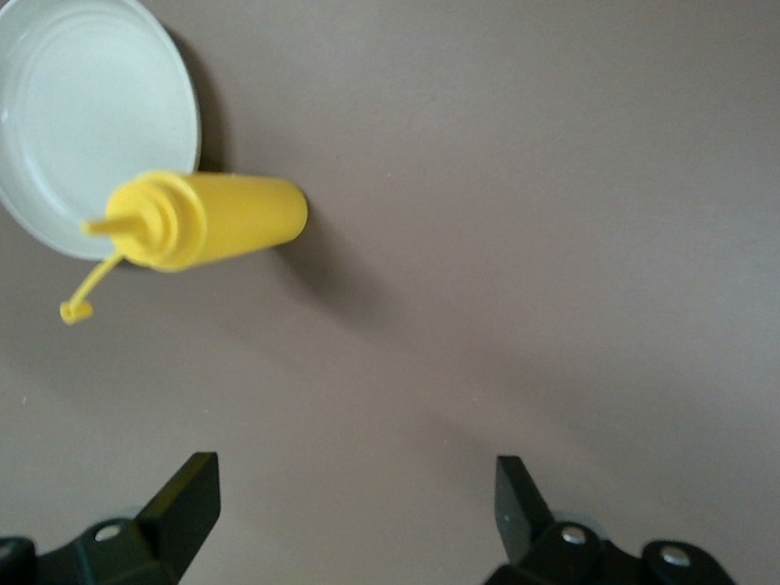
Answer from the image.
**Question:** Against the plate located at <99, 104>, is the yellow squeeze bottle down or up in the picture?
**Answer:** Down

**Question:** Which horizontal side of the yellow squeeze bottle does the robot's hand occupy in the photo?
**Answer:** Right

**Question:** Would a robot that picked up the plate located at <99, 104> and carried it to the yellow squeeze bottle need to move it farther from the camera or closer to the camera?
**Answer:** Closer

**Question:** The plate located at <99, 104> left of gripper? Yes or no?
**Answer:** Yes

